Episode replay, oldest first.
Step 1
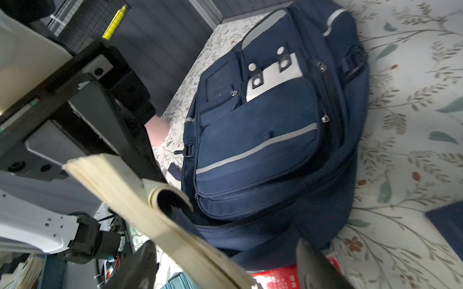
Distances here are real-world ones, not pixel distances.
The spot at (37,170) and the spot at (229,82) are 370 mm apart.
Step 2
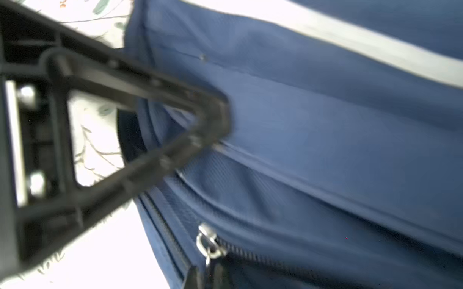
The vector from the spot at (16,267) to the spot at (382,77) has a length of 119 mm.
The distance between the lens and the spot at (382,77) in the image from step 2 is 90 mm.
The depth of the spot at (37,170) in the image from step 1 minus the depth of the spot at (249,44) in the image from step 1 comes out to -300 mm.
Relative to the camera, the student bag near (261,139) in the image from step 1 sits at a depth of 307 mm.
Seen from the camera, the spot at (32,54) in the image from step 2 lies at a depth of 71 mm.
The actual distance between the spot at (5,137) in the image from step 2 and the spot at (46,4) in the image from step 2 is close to 271 mm.
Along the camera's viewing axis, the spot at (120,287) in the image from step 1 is 64 mm out.
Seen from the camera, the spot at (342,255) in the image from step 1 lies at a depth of 228 mm.
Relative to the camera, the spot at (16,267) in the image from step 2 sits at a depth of 60 mm.
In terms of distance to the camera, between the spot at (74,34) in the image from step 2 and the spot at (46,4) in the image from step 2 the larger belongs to the spot at (46,4) in the image from step 2.
